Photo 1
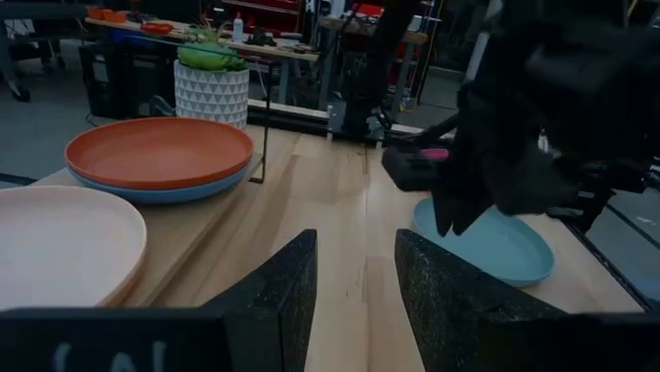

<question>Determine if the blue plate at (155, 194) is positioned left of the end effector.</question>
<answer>yes</answer>
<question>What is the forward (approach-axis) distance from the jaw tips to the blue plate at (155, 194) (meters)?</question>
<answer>0.216</answer>
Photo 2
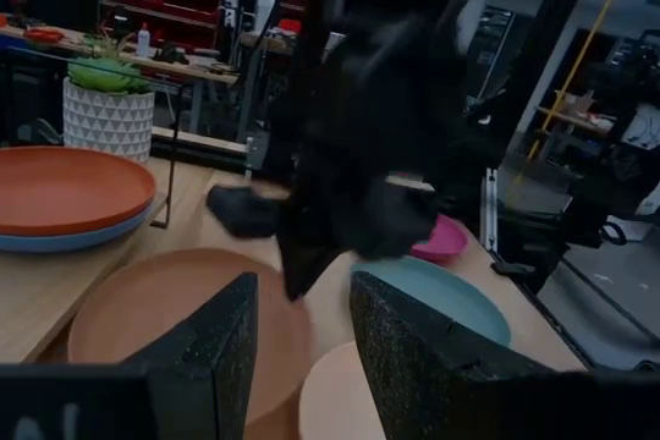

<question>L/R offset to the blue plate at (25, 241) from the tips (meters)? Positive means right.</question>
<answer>-0.217</answer>
